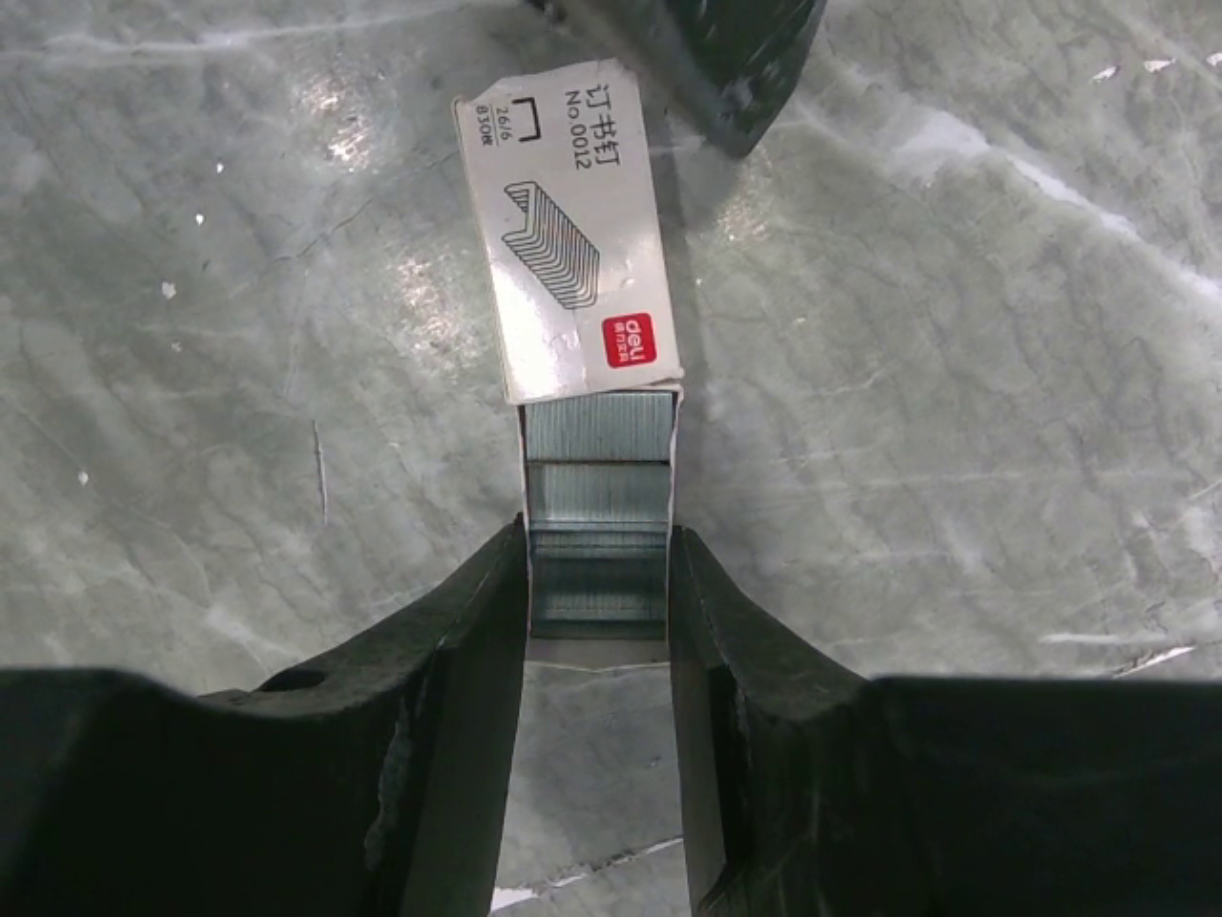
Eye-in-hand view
Operator: Determine the distance from the slid-out drawer seen at (598, 654) to the staples seen at (598, 507). (Unit: cm) Leave out the unit.
Robot: 3.3
Operator: Estimate the actual length of the little white staple box. (Unit: cm) Leave out the unit.
Robot: 10.3
Operator: What would you say the width of the little white staple box is in cm? Leave out the unit.
Robot: 3.0
Operator: Distance of the staples from the lens in cm? Leave out the unit.
Robot: 14.1
